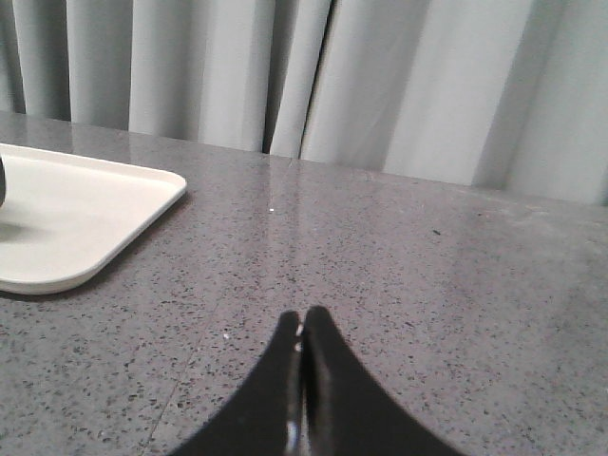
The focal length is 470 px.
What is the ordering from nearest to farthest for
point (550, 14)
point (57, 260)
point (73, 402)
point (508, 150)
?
point (73, 402)
point (57, 260)
point (550, 14)
point (508, 150)

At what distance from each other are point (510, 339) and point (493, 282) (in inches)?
3.09

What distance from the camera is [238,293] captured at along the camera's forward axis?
0.311 m

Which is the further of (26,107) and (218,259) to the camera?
(26,107)

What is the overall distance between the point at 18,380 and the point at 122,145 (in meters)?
0.410

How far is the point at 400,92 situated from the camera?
63.6cm

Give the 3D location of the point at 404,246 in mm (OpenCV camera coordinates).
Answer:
(92, 26, 418)

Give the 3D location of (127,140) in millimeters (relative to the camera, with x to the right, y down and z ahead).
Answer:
(-225, -100, 609)

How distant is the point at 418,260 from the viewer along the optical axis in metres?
0.395

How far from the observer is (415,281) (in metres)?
0.360

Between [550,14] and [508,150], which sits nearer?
[550,14]

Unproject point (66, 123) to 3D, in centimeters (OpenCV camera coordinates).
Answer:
(-32.1, -12.7, 64.4)

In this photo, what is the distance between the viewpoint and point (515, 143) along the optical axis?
644mm

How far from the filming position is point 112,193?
430 mm

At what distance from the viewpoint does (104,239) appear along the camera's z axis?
35.0cm

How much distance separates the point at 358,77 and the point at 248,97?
14.6 cm

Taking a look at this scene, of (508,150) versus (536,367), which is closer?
(536,367)

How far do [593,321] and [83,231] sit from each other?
38.2 centimetres

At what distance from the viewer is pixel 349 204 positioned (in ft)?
1.642

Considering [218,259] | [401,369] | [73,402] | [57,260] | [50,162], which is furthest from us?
[50,162]

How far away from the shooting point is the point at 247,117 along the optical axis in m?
0.626

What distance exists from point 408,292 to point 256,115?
0.371 meters

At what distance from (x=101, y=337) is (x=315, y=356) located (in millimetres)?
203
